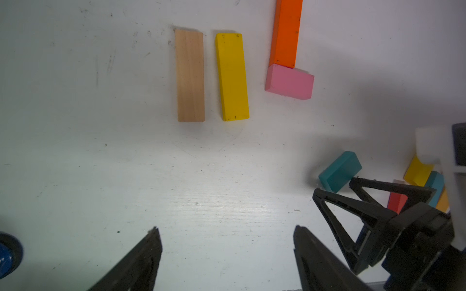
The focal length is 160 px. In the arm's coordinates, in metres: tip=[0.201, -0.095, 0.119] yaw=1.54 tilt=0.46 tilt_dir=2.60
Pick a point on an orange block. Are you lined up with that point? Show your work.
Orange block: at (284, 18)
Going straight down, the gripper lands at: (210, 181)
Offset right in the picture ≈ 0.087 m
Offset up in the picture ≈ 0.182 m
Picture right, in the arm's axes = (cos(yaw), sin(yaw)) = (cos(1.54), sin(1.54)) = (0.031, 1.000)
Picture up, in the arm's axes = (-sin(yaw), cos(yaw)) = (-1.000, 0.031)
Move = offset right × picture right + offset up × picture up = 0.087 × (0.031, 1.000) + 0.182 × (-1.000, 0.031) = (-0.179, 0.093) m
Goal = tip + move = (0.201, -0.095) + (-0.179, 0.093) = (0.022, -0.002) m
Length of the move = √((-0.179)² + 0.093²) = 0.202 m
Lined up (within 0.02 m)? 0.202 ≥ 0.02, so no
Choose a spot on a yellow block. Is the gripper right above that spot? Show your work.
Yellow block: at (228, 41)
Going straight down, the gripper lands at: (210, 181)
Offset right in the picture ≈ 0.020 m
Offset up in the picture ≈ 0.150 m
Picture right, in the arm's axes = (cos(yaw), sin(yaw)) = (cos(1.54), sin(1.54)) = (0.031, 1.000)
Picture up, in the arm's axes = (-sin(yaw), cos(yaw)) = (-1.000, 0.031)
Move = offset right × picture right + offset up × picture up = 0.020 × (0.031, 1.000) + 0.150 × (-1.000, 0.031) = (-0.149, 0.025) m
Goal = tip + move = (0.201, -0.095) + (-0.149, 0.025) = (0.052, -0.070) m
Length of the move = √((-0.149)² + 0.025²) = 0.151 m
Lined up (within 0.02 m)? 0.151 ≥ 0.02, so no
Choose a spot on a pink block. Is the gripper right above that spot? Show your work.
Pink block: at (288, 82)
Going straight down, the gripper lands at: (210, 181)
Offset right in the picture ≈ 0.095 m
Offset up in the picture ≈ 0.113 m
Picture right, in the arm's axes = (cos(yaw), sin(yaw)) = (cos(1.54), sin(1.54)) = (0.031, 1.000)
Picture up, in the arm's axes = (-sin(yaw), cos(yaw)) = (-1.000, 0.031)
Move = offset right × picture right + offset up × picture up = 0.095 × (0.031, 1.000) + 0.113 × (-1.000, 0.031) = (-0.110, 0.099) m
Goal = tip + move = (0.201, -0.095) + (-0.110, 0.099) = (0.091, 0.004) m
Length of the move = √((-0.110)² + 0.099²) = 0.148 m
Lined up (within 0.02 m)? 0.148 ≥ 0.02, so no
